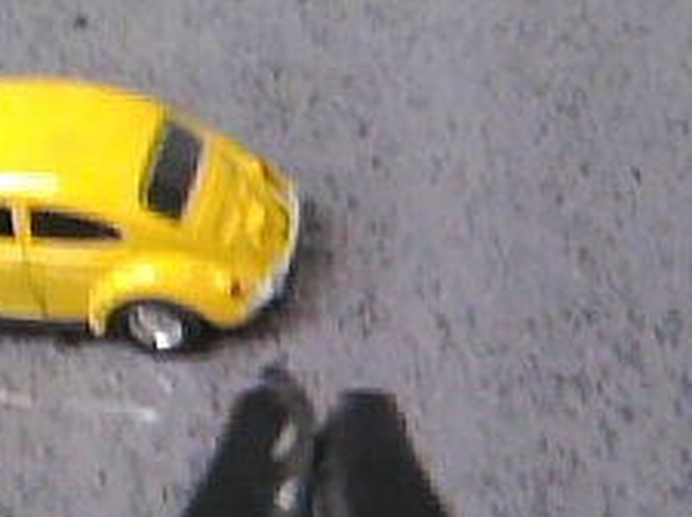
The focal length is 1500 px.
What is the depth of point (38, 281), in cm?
30.5
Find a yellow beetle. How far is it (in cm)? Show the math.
Location: (63, 201)
Edges: (31, 317), (50, 78)
Size in pixels = sqrt((50 - 31)^2 + (317 - 78)^2) = 240 px
True size: about 5.0 cm
Distance from the camera = focal length * true size / size in pixels = 1500 * 5.0 / 240 = 31.2 cm
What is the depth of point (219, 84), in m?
0.375
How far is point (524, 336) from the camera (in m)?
0.307
